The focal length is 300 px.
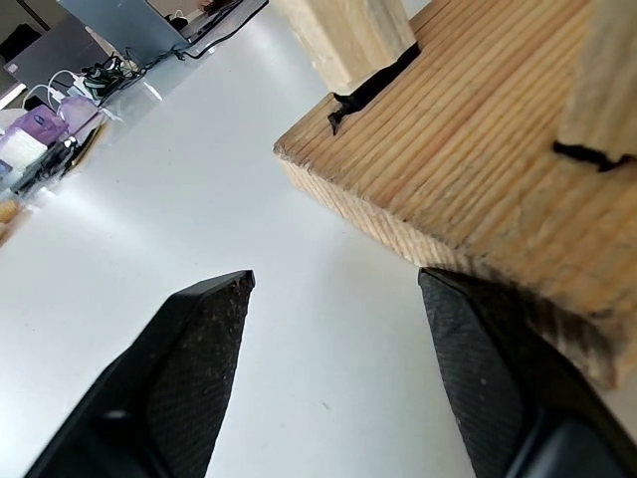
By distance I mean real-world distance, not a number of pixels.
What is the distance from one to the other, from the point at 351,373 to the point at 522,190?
0.074 metres

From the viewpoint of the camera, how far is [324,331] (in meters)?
0.112

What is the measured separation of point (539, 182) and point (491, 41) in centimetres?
8.7

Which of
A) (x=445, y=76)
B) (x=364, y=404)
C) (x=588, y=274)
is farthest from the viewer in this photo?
(x=445, y=76)

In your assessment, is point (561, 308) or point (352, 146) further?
point (352, 146)

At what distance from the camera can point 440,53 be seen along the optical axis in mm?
141

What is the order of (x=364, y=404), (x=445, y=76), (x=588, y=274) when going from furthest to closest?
(x=445, y=76) → (x=364, y=404) → (x=588, y=274)

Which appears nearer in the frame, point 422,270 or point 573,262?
point 573,262

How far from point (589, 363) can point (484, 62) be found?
0.117 m

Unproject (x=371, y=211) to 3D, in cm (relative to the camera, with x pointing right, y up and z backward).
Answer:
(1.6, 1.7, -11.0)

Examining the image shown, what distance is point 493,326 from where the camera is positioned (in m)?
0.059

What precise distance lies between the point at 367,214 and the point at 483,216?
0.043 meters

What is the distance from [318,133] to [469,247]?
101mm

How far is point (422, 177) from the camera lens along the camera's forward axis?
10.1cm

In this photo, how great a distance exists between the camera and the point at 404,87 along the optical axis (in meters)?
0.138

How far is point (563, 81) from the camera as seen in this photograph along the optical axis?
9.8 cm

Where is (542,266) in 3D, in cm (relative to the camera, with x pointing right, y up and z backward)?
(5.0, -0.2, -7.1)

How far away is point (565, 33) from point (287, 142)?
0.125 metres

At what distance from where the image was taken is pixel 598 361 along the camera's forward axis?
67 millimetres

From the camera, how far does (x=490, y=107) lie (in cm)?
10.6

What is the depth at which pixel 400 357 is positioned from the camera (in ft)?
0.314

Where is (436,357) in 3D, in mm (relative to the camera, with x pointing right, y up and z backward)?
(33, -29, -90)

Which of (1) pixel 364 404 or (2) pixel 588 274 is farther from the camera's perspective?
(1) pixel 364 404
